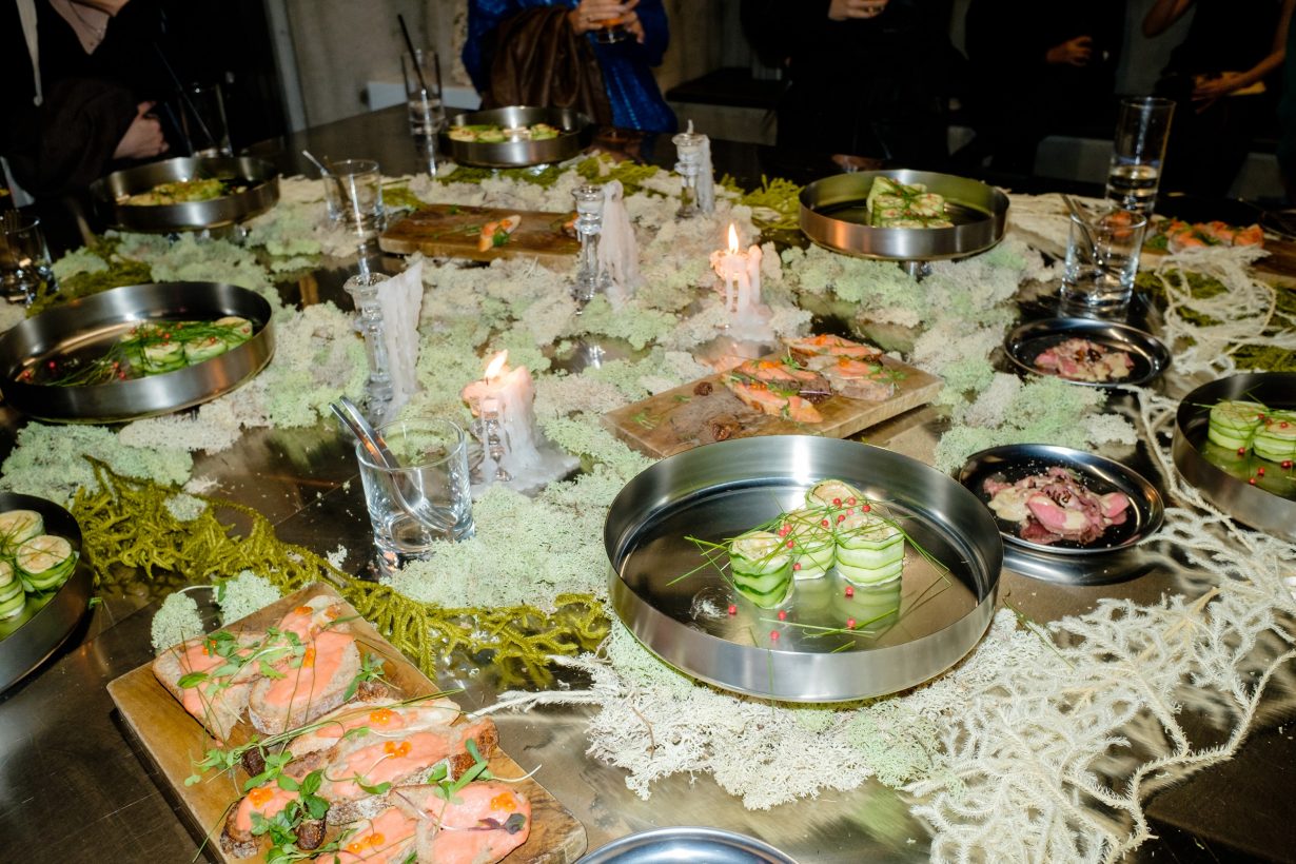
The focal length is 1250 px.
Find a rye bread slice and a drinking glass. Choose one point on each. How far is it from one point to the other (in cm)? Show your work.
Rye bread slice: pixel (303, 685), depth: about 71.3 cm
Drinking glass: pixel (417, 490), depth: about 88.0 cm
Difference across the image: about 10.9 cm
Depth difference = 88.0 - 71.3 = 16.7 cm
Distance = sqrt(difference across the image^2 + depth difference^2) = sqrt(10.9^2 + 16.7^2) = 19.9 cm
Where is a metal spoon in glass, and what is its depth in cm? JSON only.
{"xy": [393, 464], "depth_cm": 85.7}
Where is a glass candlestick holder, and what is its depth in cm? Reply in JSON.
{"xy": [372, 338], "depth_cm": 105.1}
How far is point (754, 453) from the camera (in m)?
0.867
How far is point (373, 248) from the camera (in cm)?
146.4
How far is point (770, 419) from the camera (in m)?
0.983
